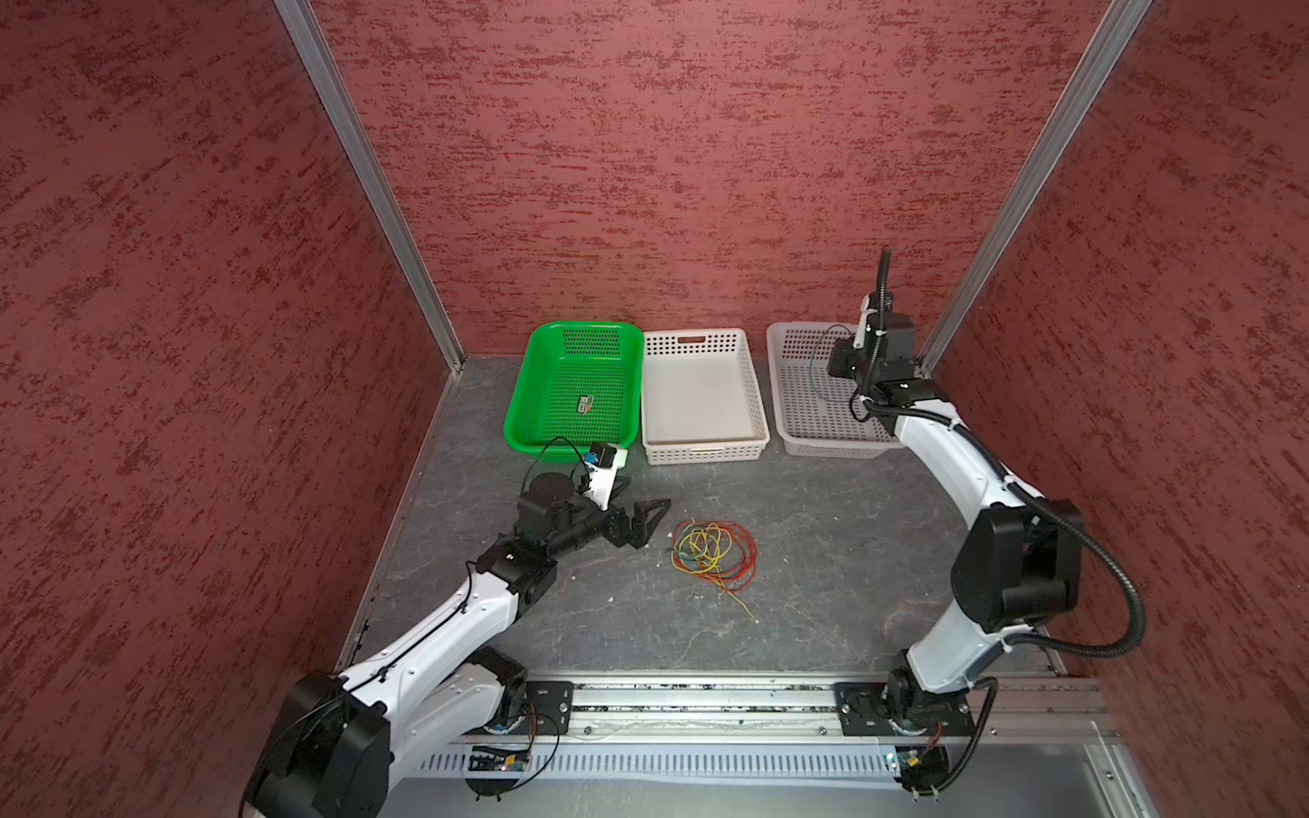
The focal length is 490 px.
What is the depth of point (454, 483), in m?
1.020
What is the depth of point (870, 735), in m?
0.730
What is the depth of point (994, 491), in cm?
49.9
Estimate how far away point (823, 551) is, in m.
0.931
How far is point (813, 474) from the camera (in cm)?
103.9
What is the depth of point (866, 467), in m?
1.045
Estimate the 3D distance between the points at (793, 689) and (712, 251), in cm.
82.2
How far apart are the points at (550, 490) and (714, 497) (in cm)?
44.9
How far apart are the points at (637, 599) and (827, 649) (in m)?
0.327
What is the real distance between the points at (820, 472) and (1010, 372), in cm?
42.5
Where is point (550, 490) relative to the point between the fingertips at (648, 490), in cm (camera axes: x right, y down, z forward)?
-11.7, -2.9, -17.0
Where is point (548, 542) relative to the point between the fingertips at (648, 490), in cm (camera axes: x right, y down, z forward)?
-11.9, 3.5, -17.4
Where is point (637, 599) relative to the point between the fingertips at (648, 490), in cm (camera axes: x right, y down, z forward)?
-2.2, 20.3, 6.8
